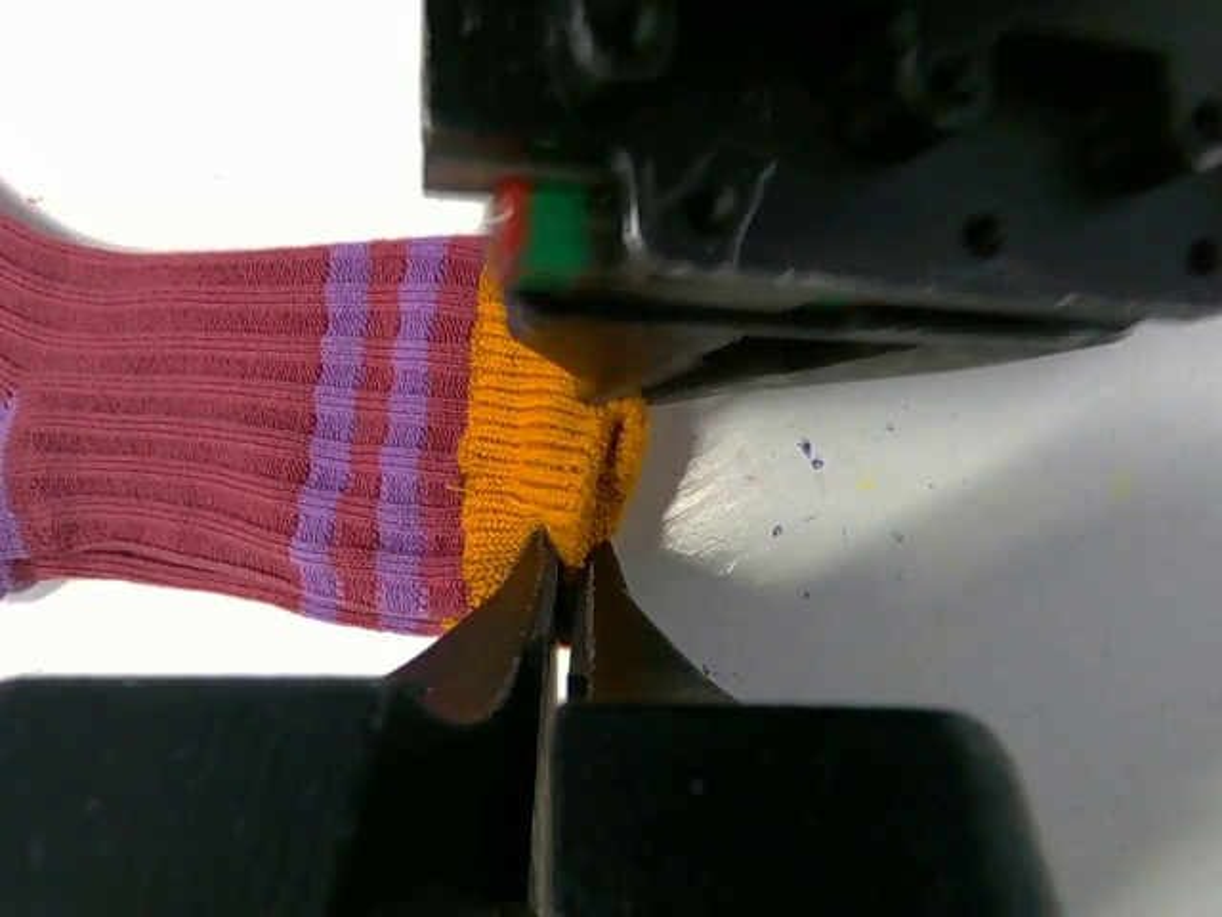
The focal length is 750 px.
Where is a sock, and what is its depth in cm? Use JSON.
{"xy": [316, 430], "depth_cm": 16.7}
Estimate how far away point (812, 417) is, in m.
0.144
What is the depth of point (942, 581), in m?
0.135
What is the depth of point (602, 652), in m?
0.087
